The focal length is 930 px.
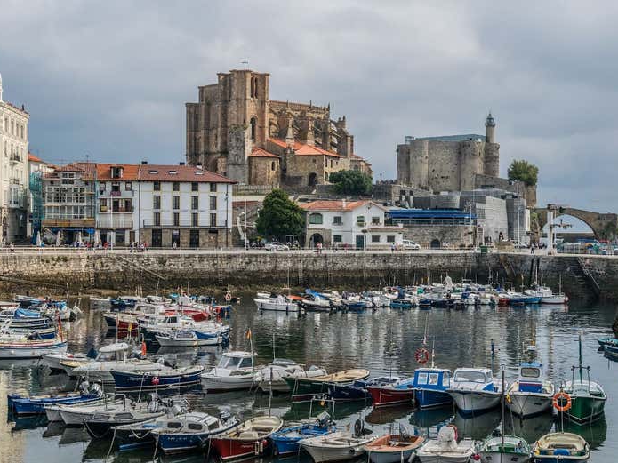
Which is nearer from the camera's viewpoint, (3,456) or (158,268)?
(3,456)

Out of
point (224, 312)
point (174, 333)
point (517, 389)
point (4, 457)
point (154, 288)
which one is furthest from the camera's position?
point (154, 288)

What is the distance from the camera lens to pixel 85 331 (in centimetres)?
5461

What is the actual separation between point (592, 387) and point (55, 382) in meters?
22.4

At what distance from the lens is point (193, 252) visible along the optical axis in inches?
3126

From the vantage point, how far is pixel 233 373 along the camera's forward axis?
3890 cm

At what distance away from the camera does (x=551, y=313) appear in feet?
223

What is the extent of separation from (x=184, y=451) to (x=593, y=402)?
1497cm

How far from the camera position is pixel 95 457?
29.8 meters

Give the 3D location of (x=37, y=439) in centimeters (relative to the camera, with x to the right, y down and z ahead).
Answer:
(-919, 705, 3153)

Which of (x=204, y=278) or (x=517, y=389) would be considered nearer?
(x=517, y=389)

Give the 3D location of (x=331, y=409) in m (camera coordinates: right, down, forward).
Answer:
(0.86, 6.88, 36.03)

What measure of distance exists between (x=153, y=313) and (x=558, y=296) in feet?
111

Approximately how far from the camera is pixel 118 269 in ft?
246

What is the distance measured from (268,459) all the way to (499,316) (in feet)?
128

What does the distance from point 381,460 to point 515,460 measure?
404 centimetres

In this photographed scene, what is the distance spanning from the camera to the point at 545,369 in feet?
144

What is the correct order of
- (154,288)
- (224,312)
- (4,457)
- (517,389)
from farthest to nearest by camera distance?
(154,288)
(224,312)
(517,389)
(4,457)

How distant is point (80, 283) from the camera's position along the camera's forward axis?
239 feet

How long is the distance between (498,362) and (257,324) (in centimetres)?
1856

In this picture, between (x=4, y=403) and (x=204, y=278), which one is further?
(x=204, y=278)

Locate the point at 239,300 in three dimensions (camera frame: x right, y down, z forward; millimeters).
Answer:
(-5400, 5401, 72482)

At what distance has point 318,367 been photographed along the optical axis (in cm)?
4244
